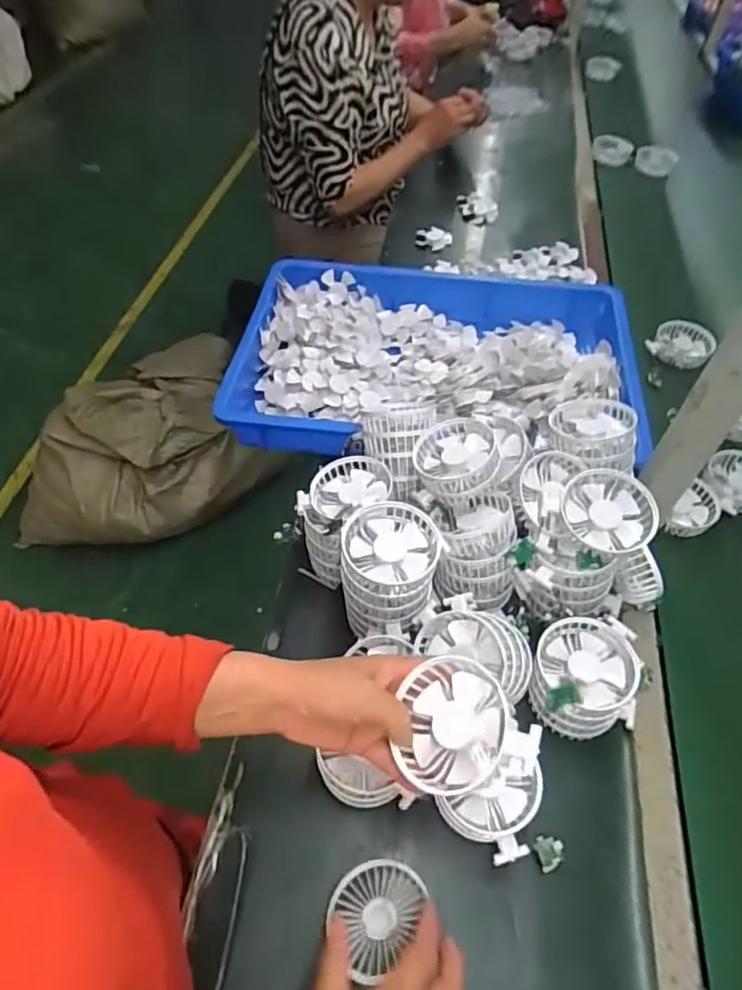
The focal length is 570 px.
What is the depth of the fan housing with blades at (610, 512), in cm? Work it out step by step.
Endpoints: (561, 512), (659, 512)
Actual span: about 9.8 cm
Span in the image = 659 - 561 = 98 px
Distance from the camera = focal length * actual span / span in the image = 570 * 9.8 / 98 = 57.0 cm
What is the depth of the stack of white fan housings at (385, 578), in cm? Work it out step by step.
Endpoints: (385, 502), (385, 630)
Actual span: about 12.7 cm
Span in the image = 630 - 502 = 128 px
Distance from the camera = focal length * actual span / span in the image = 570 * 12.7 / 128 = 56.6 cm
